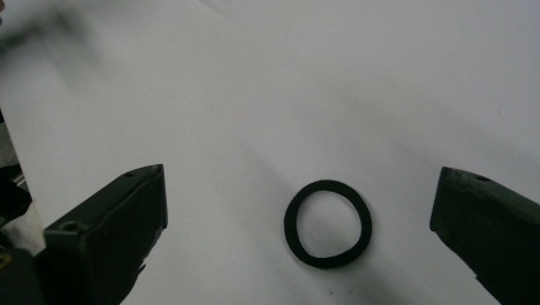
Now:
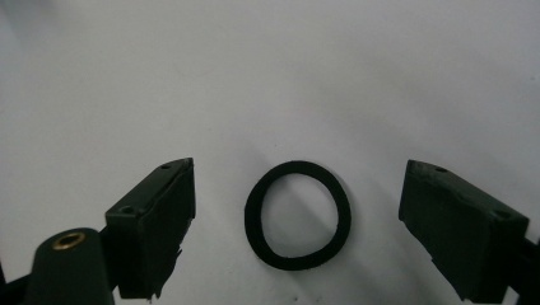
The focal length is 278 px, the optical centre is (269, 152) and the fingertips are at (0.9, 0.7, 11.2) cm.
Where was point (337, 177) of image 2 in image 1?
[358, 192]
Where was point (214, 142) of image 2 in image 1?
[251, 168]
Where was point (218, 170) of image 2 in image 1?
[256, 191]
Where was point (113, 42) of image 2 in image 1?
[154, 87]
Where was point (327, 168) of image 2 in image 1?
[349, 184]
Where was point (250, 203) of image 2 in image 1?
[288, 216]
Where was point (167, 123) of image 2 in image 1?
[207, 154]
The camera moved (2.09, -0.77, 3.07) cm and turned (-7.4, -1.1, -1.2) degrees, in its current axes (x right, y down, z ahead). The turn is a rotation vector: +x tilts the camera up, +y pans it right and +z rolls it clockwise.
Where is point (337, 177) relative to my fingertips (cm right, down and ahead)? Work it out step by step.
Same point in image 1: (358, 192)
Lens distortion: small
Without the rotation = (358, 192) rotated by (7.4, 1.1, 1.2) degrees = (362, 158)
Parallax in x = 362 - 337 = 25 px
Pixels from centre = 362 - 269 = 93 px
Depth = (focal length × move right - pixels from centre × move ahead) / parallax = (278 × 2.09 - 93 × 3.07) / 25 = (581.02 - 285.51) / 25 = 295.51 / 25 = 11.8 cm
Right of the camera = (x - centre x) × depth / focal length = (337 - 269) × 11.8 / 278 = 2.9 cm
Down from the camera = (y - centre y) × depth / focal length = (177 - 152) × 11.8 / 278 = 1.1 cm
From the fingertips = (right, down, depth) - fingertips = (2.9, 1.1, 11.8) - (0.9, 0.7, 11.2) = (2.0, 0.4, 0.6) cm
Between the fingers? maybe
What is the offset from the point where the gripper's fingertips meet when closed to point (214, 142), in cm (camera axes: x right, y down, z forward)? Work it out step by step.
Same point in image 1: (251, 168)
Lens distortion: small
Without the rotation = (251, 168) rotated by (7.4, 1.1, 1.2) degrees = (256, 132)
Parallax in x = 256 - 214 = 42 px
Pixels from centre = 256 - 269 = -13 px
Depth = (focal length × move right - pixels from centre × move ahead) / parallax = (278 × 2.09 - (-13) × 3.07) / 42 = (581.02 - (-39.91)) / 42 = 620.93 / 42 = 14.8 cm
Right of the camera = (x - centre x) × depth / focal length = (214 - 269) × 14.8 / 278 = -2.9 cm
Down from the camera = (y - centre y) × depth / focal length = (142 - 152) × 14.8 / 278 = -0.5 cm
From the fingertips = (right, down, depth) - fingertips = (-2.9, -0.5, 14.8) - (0.9, 0.7, 11.2) = (-3.8, -1.2, 3.6) cm
Between the fingers? no
